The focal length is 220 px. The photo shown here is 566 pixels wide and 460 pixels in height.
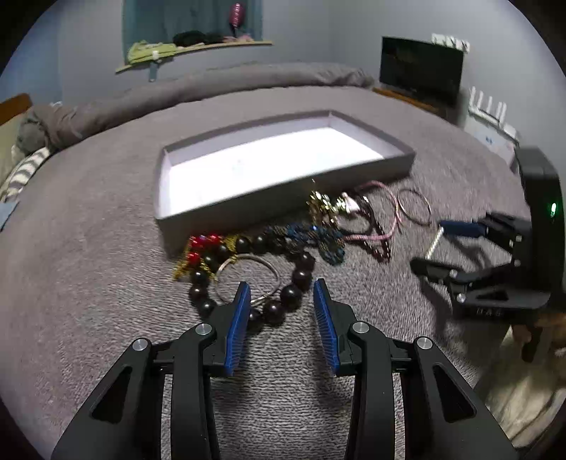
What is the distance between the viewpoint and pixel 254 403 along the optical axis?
0.099 m

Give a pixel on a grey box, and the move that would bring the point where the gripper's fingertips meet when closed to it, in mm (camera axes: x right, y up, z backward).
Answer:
(219, 209), offset (-46, 53, -25)

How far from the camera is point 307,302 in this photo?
13.9 cm

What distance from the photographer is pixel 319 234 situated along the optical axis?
166mm

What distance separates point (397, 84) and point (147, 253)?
184.8cm

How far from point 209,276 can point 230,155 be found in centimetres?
20.2

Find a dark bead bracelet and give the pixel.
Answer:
[294,297]

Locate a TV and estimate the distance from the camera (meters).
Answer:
[421, 71], 0.953 meters

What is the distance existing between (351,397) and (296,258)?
106 mm

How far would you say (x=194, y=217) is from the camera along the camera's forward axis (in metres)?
0.151

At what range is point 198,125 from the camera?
1.382 feet

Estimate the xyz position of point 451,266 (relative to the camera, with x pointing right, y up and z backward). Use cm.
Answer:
(13.4, -2.6, -13.4)

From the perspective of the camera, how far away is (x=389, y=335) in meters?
0.129

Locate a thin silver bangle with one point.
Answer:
(248, 262)

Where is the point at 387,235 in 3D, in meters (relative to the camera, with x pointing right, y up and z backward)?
(0.089, -0.001, -0.170)

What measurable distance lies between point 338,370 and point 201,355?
0.154 ft

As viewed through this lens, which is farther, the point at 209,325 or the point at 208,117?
the point at 208,117

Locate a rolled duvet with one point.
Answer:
[212,88]

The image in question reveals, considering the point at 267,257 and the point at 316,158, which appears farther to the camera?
the point at 316,158

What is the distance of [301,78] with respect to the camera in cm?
75.8

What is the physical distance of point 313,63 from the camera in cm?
83.7

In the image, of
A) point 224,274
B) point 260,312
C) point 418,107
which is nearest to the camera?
point 260,312
